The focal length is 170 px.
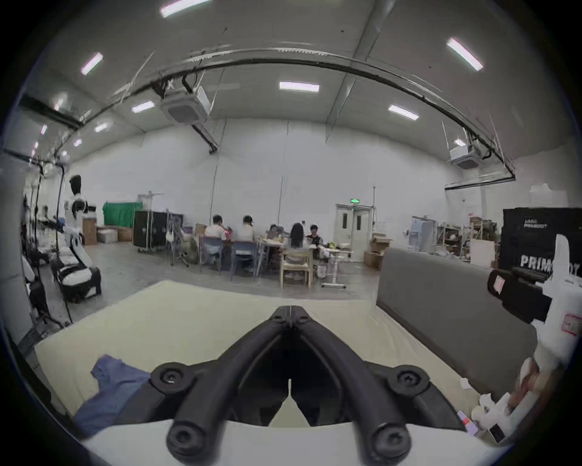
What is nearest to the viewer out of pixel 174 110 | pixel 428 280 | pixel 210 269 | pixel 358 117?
pixel 428 280

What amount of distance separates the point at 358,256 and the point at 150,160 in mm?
9887

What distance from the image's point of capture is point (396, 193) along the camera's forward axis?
625.3cm

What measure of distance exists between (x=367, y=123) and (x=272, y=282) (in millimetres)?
6614

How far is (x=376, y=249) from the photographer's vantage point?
5678 mm

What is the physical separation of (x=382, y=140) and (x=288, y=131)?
4095 millimetres

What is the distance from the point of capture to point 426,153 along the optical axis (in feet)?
20.644

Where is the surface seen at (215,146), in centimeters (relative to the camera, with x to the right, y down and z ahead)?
(-280.6, -320.8, 545.4)

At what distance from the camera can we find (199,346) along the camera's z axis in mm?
632

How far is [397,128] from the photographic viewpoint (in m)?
5.251

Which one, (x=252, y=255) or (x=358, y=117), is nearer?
(x=252, y=255)

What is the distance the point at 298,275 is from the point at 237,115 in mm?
6352

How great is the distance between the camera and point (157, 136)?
5.565 m

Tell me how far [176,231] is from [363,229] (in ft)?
20.044

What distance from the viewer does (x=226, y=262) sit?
11.990 feet

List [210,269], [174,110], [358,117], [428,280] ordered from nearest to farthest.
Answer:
[428,280], [174,110], [210,269], [358,117]

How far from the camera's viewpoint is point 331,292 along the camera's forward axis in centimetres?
299.0

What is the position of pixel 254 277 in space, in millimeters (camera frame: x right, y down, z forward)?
(-759, 898, 3450)

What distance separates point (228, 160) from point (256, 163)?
1.114 metres

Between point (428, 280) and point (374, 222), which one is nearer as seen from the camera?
point (428, 280)

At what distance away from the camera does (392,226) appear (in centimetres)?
628.3

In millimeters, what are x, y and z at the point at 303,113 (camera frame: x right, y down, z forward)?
(459, -4551, 5459)

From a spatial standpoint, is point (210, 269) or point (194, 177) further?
point (194, 177)
